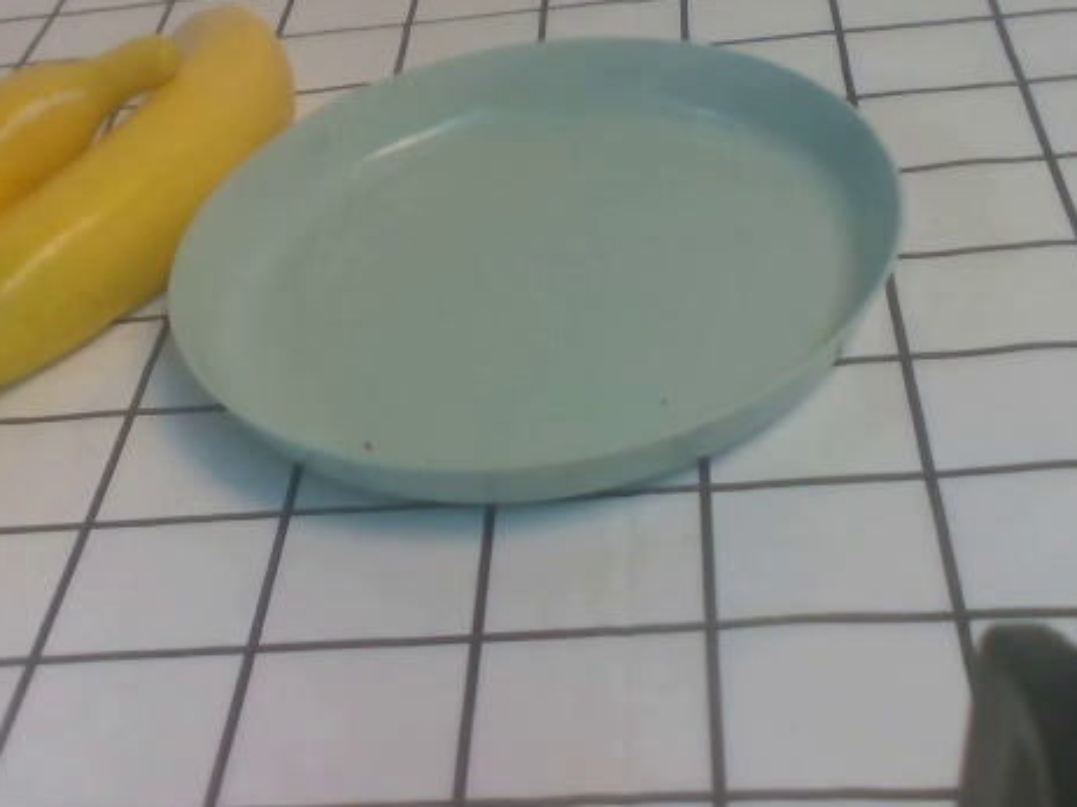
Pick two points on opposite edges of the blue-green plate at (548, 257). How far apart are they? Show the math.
True size: about 18.3 cm
Edge pixels: (173, 324), (900, 220)
Size in the image = sqrt((900 - 173)^2 + (324 - 220)^2) = 734 px
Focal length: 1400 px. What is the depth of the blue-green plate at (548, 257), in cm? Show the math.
Depth = focal length * true size / size in the image = 1400 * 18.3 / 734 = 34.9 cm
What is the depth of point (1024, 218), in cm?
37.0
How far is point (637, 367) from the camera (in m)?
0.34
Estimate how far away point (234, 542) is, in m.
0.32
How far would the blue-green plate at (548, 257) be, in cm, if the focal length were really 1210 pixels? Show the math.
Depth = focal length * true size / size in the image = 1210 * 18.3 / 734 = 30.2 cm
